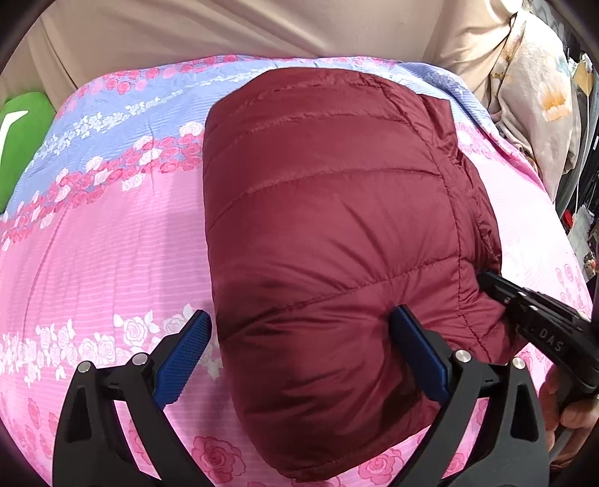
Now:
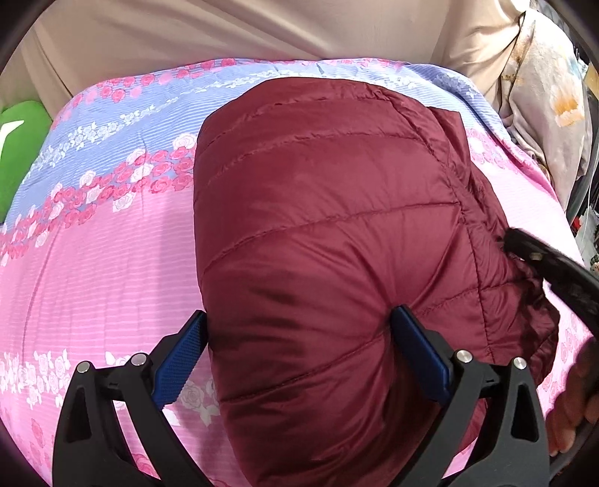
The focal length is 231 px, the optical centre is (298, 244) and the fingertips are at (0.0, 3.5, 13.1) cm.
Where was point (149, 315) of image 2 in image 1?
[160, 276]
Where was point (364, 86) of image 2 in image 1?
[357, 75]
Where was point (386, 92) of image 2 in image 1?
[378, 79]
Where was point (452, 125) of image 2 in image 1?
[439, 113]
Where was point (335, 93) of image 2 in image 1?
[328, 80]
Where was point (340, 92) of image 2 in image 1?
[333, 79]
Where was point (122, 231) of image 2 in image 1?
[133, 206]
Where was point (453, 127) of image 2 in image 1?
[440, 115]
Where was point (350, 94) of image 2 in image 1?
[343, 81]
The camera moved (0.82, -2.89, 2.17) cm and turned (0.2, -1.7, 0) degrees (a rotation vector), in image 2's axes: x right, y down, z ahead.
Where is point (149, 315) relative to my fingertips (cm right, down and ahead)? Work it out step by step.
In image 1: (160, 276)
Lens distortion: too large to triangulate
Depth ≈ 15.0 cm
Right of the camera ≈ -11.9 cm
Down from the camera ≈ 5.7 cm
Offset = (right, down, depth) − fingertips = (-11.9, 5.7, 15.0) − (0.0, 3.5, 13.1) = (-11.9, 2.2, 1.9) cm
Is that point where the fingertips would close? no
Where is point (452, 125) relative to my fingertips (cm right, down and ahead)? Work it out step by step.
In image 1: (439, 113)
Lens distortion: too large to triangulate
Depth ≈ 14.4 cm
Right of the camera ≈ 13.1 cm
Down from the camera ≈ -10.1 cm
Offset = (right, down, depth) − fingertips = (13.1, -10.1, 14.4) − (0.0, 3.5, 13.1) = (13.1, -13.6, 1.3) cm
Is that point where the fingertips would close? no
